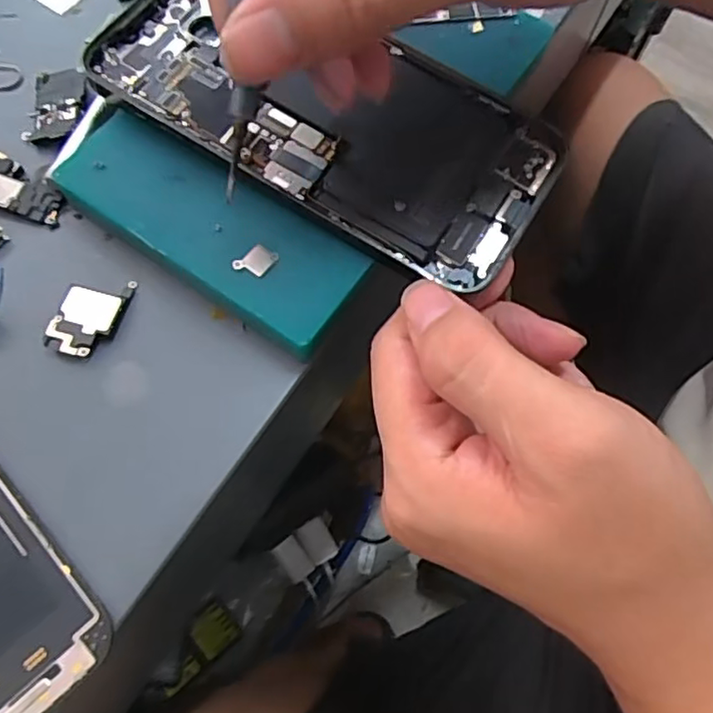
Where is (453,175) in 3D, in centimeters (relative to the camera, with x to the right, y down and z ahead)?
(3.3, -6.1, 21.0)

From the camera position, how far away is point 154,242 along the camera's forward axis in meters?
0.200

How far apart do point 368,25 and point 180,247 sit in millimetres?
90

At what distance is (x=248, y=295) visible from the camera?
19.5cm

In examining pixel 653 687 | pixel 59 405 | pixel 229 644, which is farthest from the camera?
pixel 229 644

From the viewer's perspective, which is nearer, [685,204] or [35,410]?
[35,410]

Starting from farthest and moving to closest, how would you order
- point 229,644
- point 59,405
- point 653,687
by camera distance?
point 229,644
point 59,405
point 653,687

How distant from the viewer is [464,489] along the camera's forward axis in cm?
16.5

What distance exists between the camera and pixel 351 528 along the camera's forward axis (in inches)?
26.45

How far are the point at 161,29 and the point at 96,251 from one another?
8.5cm

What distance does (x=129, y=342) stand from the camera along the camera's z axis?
8.09 inches

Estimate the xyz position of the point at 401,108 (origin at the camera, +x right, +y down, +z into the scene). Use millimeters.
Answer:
(16, -88, 220)

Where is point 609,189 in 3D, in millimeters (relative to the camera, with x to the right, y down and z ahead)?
(216, -142, 528)

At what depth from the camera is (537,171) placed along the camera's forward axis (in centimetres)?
21.0

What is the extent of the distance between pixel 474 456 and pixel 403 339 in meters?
0.044

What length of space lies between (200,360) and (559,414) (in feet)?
0.380

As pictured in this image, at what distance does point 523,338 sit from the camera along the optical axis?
0.205 m

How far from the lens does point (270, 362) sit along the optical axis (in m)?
0.206

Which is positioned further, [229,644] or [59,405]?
[229,644]

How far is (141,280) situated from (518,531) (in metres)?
0.146

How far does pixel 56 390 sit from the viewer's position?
0.197 meters

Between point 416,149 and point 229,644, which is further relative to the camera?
point 229,644

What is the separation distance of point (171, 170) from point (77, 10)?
0.362 feet
